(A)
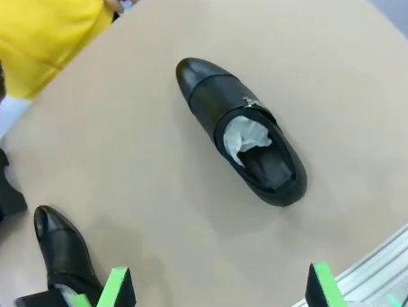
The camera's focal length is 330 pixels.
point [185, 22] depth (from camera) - 55.2 cm
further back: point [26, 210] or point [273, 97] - point [26, 210]
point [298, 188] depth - 37.6 cm
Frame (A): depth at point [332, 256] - 41.2 cm
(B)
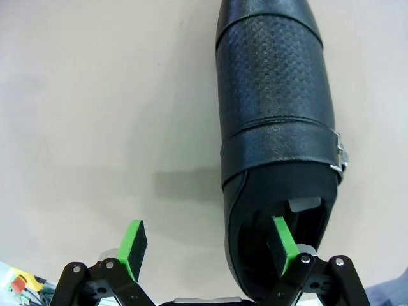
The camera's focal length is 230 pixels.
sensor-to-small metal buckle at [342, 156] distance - 11.9 cm
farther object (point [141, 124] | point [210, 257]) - point [210, 257]
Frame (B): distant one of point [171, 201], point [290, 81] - point [171, 201]
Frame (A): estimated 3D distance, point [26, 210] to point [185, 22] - 47.7 cm
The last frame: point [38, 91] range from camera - 19.0 cm
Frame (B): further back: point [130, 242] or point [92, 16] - point [92, 16]
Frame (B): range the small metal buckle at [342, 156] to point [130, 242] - 12.7 cm
